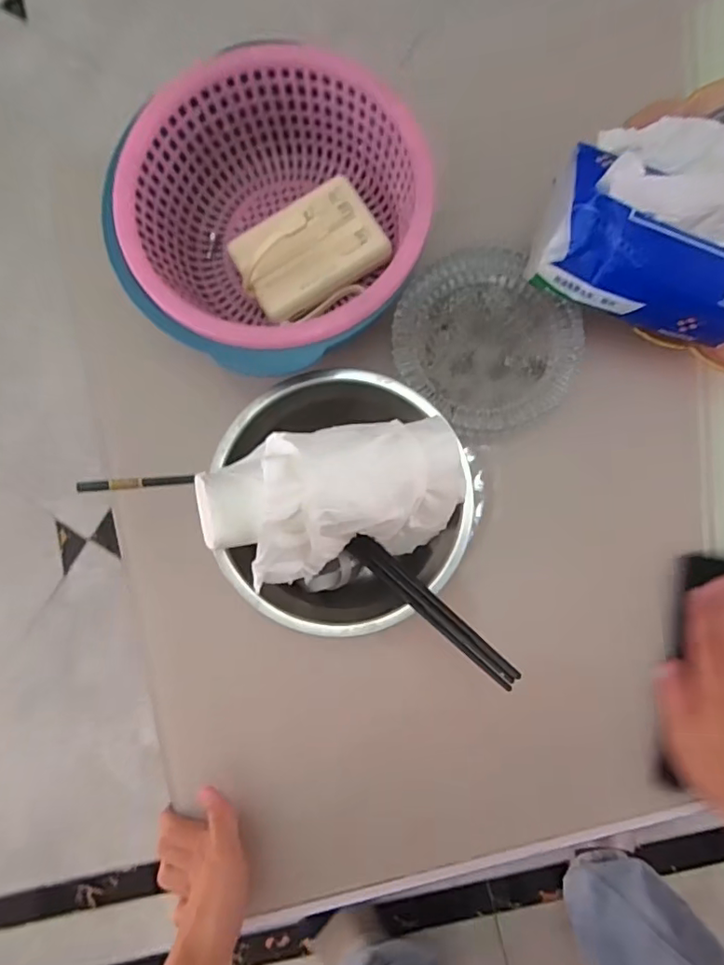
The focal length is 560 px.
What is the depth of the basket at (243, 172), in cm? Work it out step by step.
Opposite edges: (112, 196), (436, 196)
Actual span ≈ 23.5 cm
Apparent span = 436 - 112 = 324 px
Depth = focal length * actual span / apparent span = 560 * 23.5 / 324 = 40.6 cm
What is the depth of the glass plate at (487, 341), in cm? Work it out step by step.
Opposite edges: (417, 274), (557, 406)
Actual span ≈ 15.4 cm
Apparent span = sqrt((557 - 417)^2 + (406 - 274)^2) = 192 px
Depth = focal length * actual span / apparent span = 560 * 15.4 / 192 = 44.9 cm
